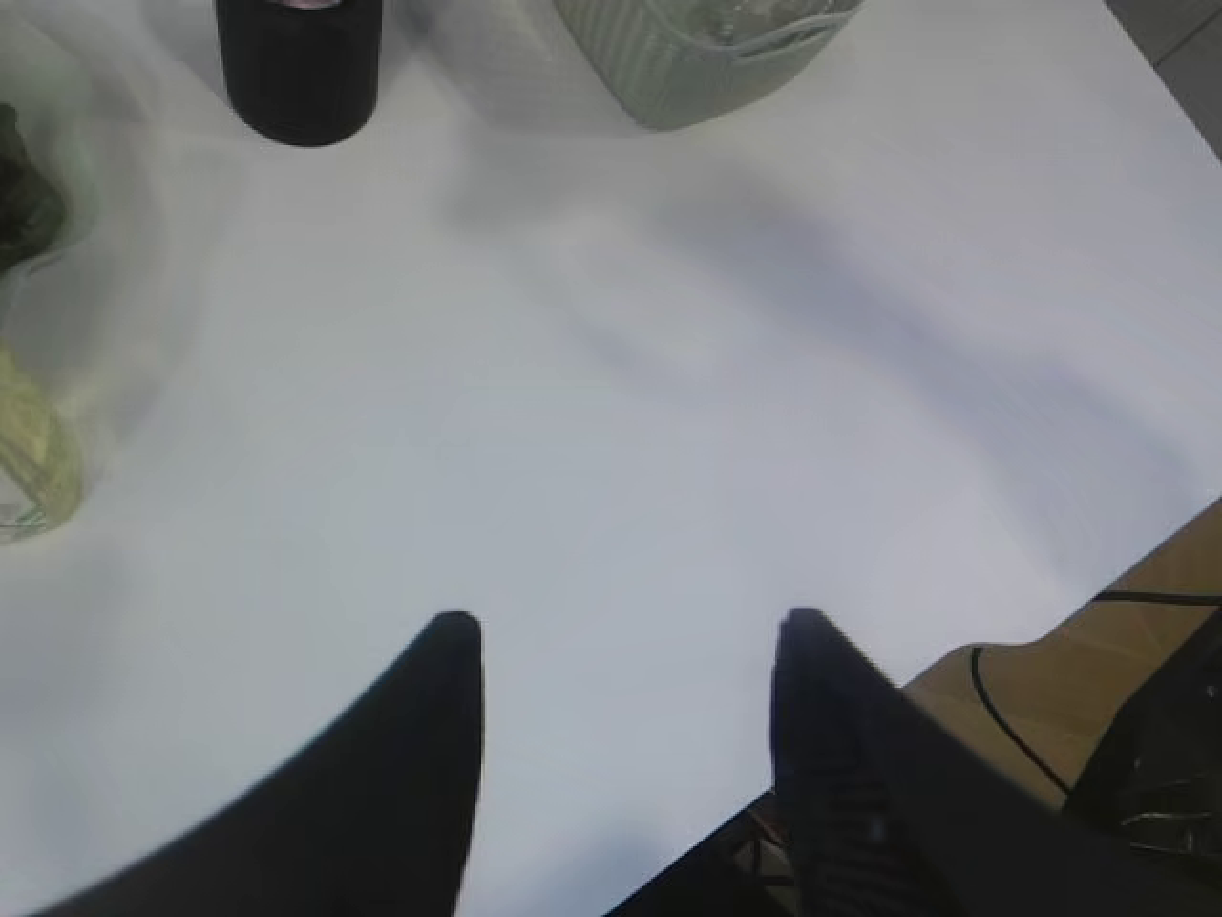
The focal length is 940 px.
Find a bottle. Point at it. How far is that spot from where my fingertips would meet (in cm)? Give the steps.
Where the fingertips would meet: at (629, 674), depth ≈ 12.0 cm
Bottle: at (298, 58), depth ≈ 45.2 cm
Forward = object depth - fingertip depth = 45.2 - 12.0 = 33.2 cm
Right of the fingertips ≈ -15.2 cm
Down from the fingertips ≈ -20.8 cm
Total distance = √(forward² + right² + down²) = √(33.2² + (-15.2)² + (-20.8)²) = 42.0 cm
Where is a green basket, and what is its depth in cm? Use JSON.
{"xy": [673, 77], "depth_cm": 51.8}
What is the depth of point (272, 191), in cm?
50.2
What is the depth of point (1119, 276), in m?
0.654
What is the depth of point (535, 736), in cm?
44.9
